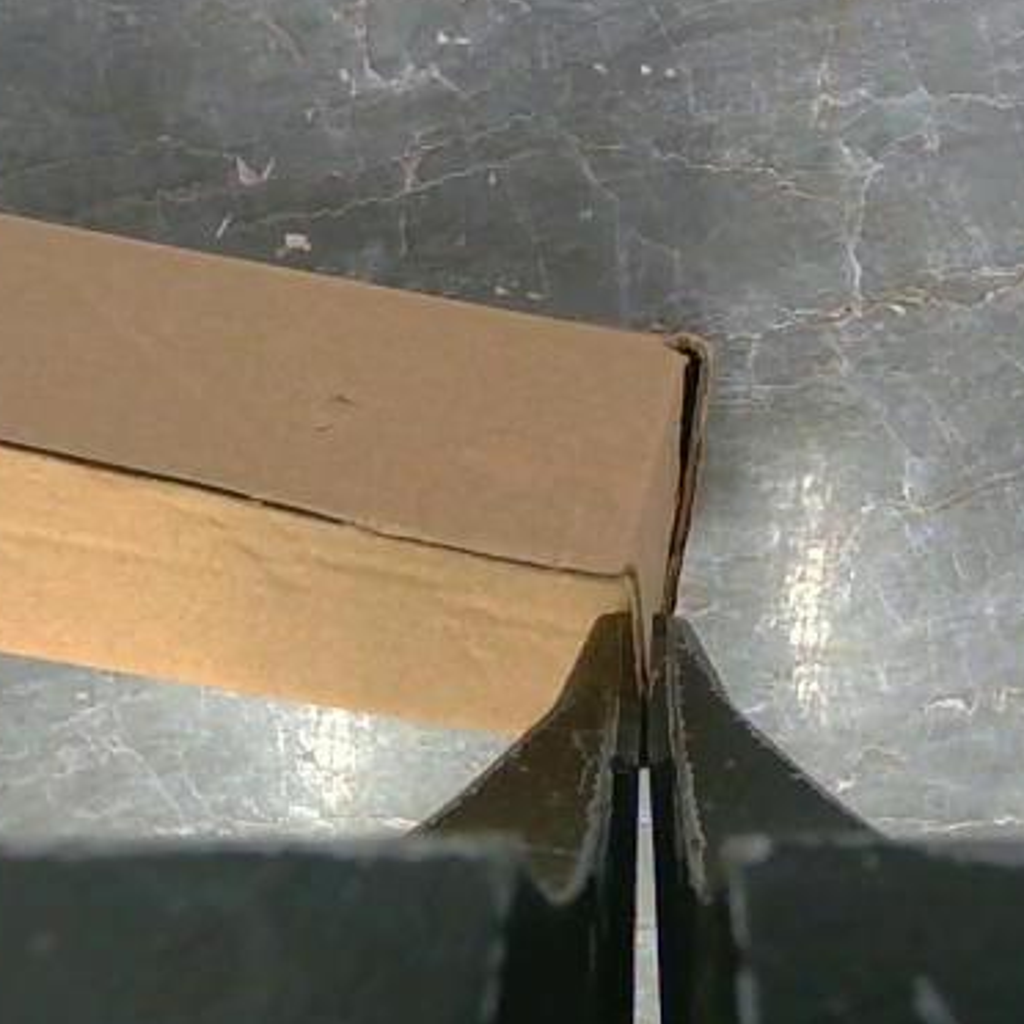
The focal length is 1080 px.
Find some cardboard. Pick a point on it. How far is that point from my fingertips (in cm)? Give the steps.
Where the fingertips would meet: pixel (642, 642), depth ~ 14.9 cm
Cardboard: pixel (78, 447), depth ~ 14.3 cm
Ahead = object depth - fingertip depth = 14.3 - 14.9 = -0.6 cm
Right of the fingertips ~ -7.5 cm
Down from the fingertips ~ -2.7 cm
Straight-line distance = sqrt(ahead**2 + right**2 + down**2) = sqrt((-0.6)**2 + (-7.5)**2 + (-2.7)**2) = 8.0 cm
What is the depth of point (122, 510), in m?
0.147
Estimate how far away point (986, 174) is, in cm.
31.5
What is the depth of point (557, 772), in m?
0.092
